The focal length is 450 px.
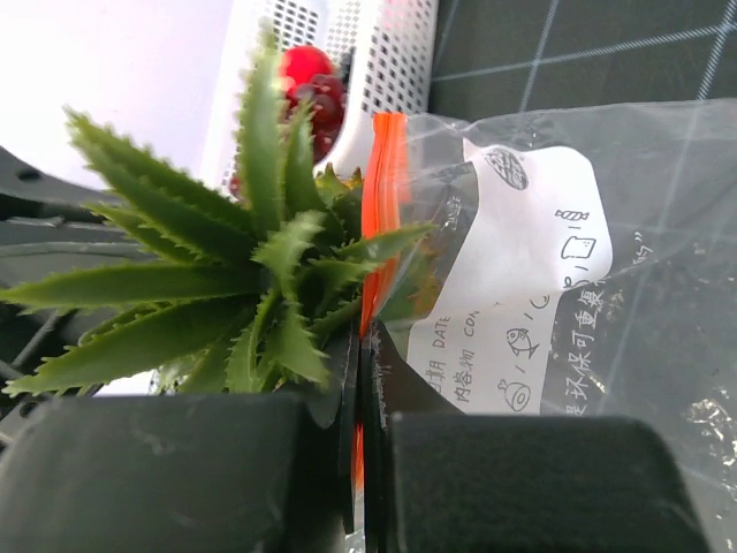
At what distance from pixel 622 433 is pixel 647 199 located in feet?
0.800

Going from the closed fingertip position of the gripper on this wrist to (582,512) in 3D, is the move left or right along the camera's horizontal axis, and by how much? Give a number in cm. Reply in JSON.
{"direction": "right", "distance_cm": 1.7}

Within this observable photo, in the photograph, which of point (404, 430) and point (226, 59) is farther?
point (226, 59)

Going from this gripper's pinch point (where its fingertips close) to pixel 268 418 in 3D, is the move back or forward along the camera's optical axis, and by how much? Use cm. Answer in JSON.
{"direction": "back", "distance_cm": 11.5}

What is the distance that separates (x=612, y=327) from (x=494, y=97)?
0.634 ft

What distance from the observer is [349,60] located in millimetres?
398

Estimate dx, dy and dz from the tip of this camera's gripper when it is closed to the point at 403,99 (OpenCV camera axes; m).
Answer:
(0.028, -0.153, 0.195)

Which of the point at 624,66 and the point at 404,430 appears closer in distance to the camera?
the point at 404,430

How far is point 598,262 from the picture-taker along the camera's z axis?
21.1 cm

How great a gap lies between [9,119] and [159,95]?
19.4 centimetres

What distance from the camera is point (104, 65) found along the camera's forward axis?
0.639 meters

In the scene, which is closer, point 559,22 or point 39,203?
point 39,203

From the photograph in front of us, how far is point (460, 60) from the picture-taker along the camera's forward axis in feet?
1.212

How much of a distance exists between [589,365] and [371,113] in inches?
8.03

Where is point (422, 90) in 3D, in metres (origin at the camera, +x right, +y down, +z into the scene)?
(0.043, -0.152, 0.369)

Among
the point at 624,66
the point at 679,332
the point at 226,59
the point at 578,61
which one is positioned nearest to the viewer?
the point at 679,332

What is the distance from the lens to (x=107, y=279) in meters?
0.101

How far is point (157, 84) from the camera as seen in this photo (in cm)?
68.2

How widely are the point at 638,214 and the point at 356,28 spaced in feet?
1.276

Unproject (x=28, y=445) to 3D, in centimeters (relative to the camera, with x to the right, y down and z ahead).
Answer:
(-2.5, 1.2, 3.2)

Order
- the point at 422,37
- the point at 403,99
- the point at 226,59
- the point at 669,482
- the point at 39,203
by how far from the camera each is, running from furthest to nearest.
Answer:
the point at 226,59, the point at 422,37, the point at 403,99, the point at 39,203, the point at 669,482

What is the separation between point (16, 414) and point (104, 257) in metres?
0.073

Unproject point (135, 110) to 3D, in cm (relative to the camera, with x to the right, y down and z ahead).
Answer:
(-35.4, -25.0, 67.4)

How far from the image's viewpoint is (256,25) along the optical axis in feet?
1.665

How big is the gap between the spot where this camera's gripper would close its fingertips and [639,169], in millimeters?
190

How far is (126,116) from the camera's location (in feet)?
2.195

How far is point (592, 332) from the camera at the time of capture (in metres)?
0.231
